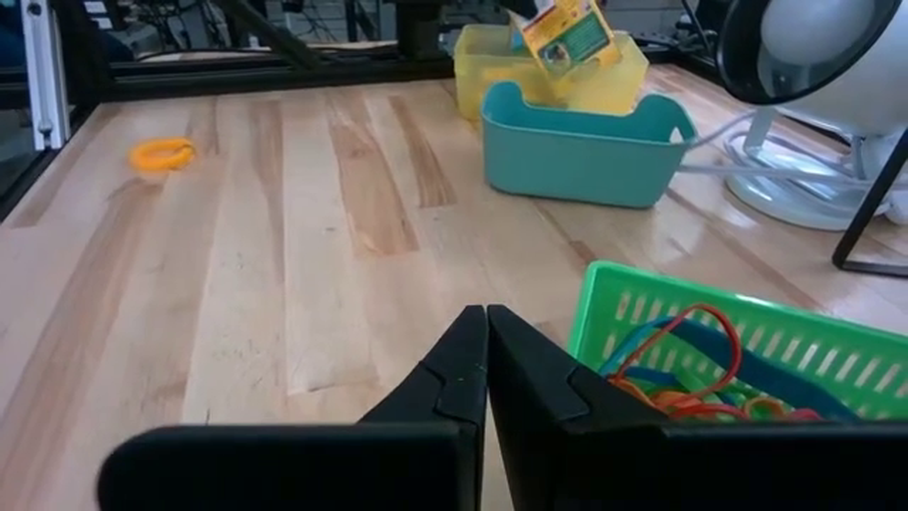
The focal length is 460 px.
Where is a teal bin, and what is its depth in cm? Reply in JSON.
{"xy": [600, 158], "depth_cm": 32.5}
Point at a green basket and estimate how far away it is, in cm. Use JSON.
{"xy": [840, 354], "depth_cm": 18.9}
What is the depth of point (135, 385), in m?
0.22
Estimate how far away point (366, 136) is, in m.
0.44
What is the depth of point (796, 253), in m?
0.32
